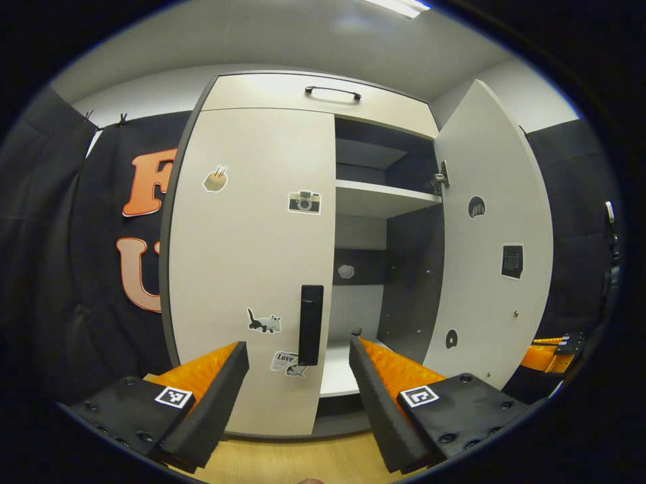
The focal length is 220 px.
Q1. The handle seen at x=358, y=97: more than 6 inches from the lens or not? (Y/N)
A1. Y

Q2. Find the distance between the spot at pixel x=155, y=136 and the camera.
A2. 23.7 inches

Q3. Need to know if the spot at pixel x=236, y=202 is further from the camera than the spot at pixel x=403, y=231. (Y/N)
A3. N

Q4. Is the spot at pixel x=264, y=345 nearer to the point the photo was taken from than the spot at pixel x=417, y=332? (Y/N)
A4. Y

